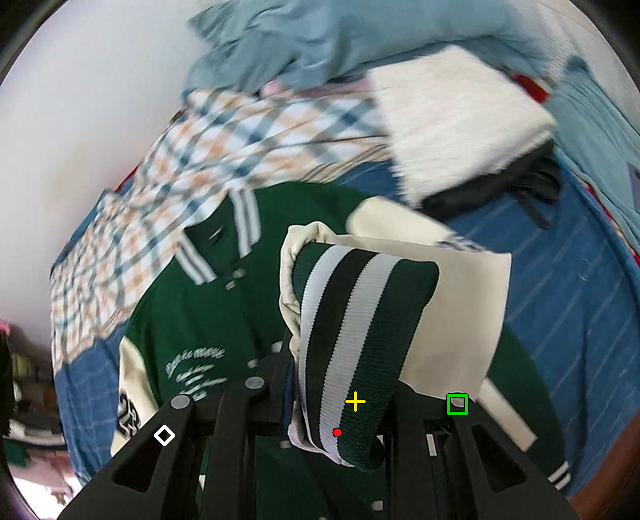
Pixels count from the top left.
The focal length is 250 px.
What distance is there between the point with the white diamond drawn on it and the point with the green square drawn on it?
Roughly 88mm.
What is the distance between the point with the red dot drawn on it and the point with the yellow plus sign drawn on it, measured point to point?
roughly 14mm
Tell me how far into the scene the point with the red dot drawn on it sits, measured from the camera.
64mm from the camera.
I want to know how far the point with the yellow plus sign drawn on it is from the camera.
Around 63mm.
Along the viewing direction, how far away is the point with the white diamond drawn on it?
Close to 46mm.
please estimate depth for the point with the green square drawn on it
Depth: 61mm.
